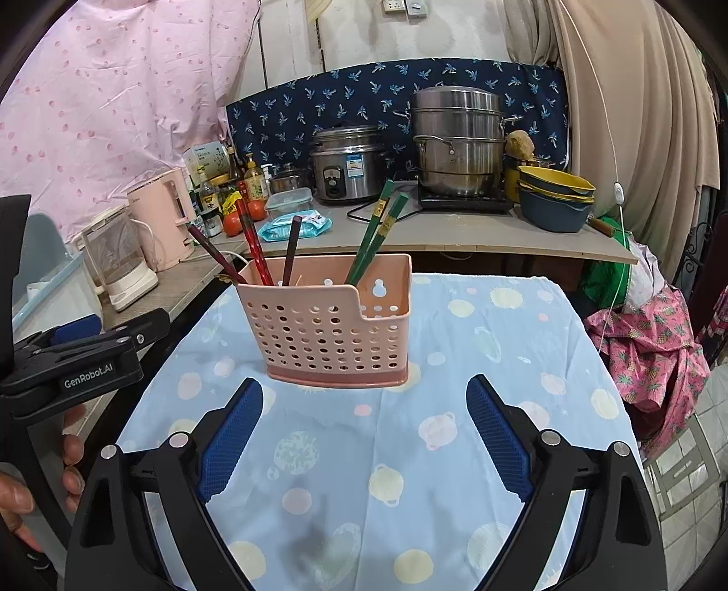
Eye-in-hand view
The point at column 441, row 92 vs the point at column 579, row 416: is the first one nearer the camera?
nope
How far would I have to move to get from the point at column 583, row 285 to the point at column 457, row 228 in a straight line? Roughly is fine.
482 millimetres
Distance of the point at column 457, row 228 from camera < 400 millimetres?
nope
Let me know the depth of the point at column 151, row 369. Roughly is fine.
376 millimetres
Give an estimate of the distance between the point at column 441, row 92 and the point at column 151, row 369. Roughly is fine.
889 millimetres
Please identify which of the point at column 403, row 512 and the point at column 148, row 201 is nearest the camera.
the point at column 403, row 512
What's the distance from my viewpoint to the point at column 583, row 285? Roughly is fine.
693 millimetres
